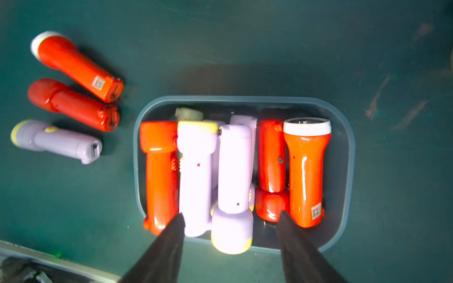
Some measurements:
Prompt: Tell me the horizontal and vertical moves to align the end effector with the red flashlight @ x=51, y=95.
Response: Left by 10.1 in, up by 1.3 in.

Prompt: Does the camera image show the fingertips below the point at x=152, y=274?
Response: No.

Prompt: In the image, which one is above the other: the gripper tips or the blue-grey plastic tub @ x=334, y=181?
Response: The blue-grey plastic tub @ x=334, y=181.

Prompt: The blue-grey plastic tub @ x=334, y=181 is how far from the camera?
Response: 7.2 in.

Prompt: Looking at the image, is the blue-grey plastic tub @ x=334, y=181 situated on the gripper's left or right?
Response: Right.

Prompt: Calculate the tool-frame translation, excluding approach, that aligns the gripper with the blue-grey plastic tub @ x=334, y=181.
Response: Right by 4.9 in, down by 1.5 in.

